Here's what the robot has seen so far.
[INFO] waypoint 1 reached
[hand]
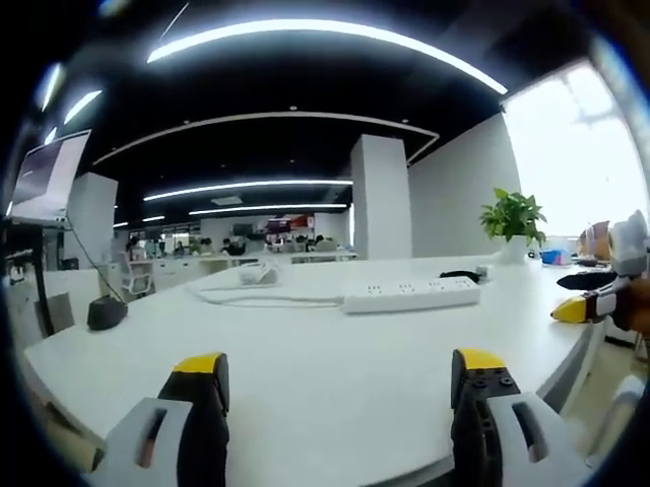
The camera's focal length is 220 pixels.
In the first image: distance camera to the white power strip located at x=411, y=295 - 26.4 cm
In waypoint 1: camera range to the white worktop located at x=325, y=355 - 16.5 cm
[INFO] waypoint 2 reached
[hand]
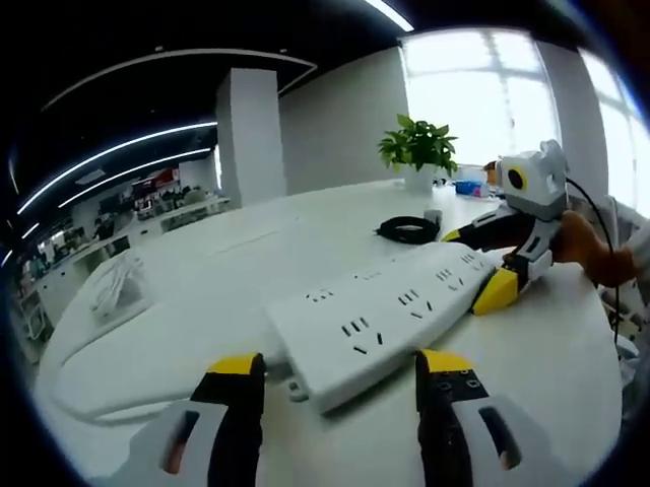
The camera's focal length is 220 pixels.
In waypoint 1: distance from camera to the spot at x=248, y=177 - 410.9 cm
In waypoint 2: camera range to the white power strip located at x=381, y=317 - 13.0 cm
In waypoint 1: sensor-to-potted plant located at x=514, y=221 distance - 70.7 cm
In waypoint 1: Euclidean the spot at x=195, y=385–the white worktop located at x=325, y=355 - 12.0 cm
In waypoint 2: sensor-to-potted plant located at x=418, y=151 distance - 79.0 cm
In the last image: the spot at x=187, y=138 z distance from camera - 334.4 cm
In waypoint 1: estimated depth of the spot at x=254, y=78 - 165.9 cm
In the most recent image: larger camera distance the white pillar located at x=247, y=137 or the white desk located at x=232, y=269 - the white pillar
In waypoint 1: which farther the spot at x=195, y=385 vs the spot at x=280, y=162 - the spot at x=280, y=162
